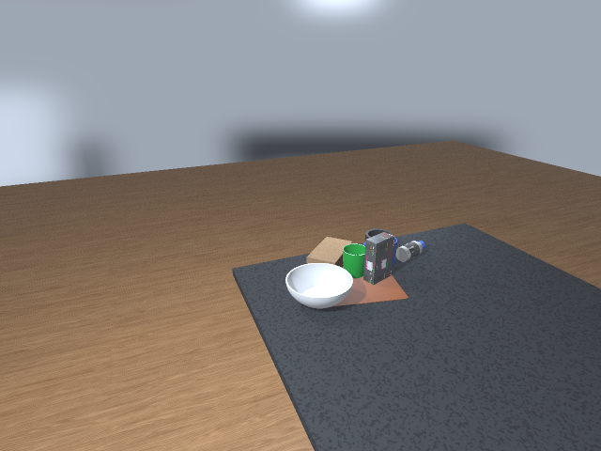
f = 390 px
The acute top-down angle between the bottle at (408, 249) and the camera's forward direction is 51°.
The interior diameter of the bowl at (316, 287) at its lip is 171 mm.
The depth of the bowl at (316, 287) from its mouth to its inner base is 57 mm.
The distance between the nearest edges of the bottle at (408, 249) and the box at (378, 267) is 100 mm.
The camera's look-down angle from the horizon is 23°.
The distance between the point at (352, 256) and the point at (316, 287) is 136 mm.
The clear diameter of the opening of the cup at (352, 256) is 72 mm.
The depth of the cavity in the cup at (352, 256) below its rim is 78 mm.
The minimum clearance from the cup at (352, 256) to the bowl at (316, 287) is 54 mm.
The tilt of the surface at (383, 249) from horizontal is 90°.
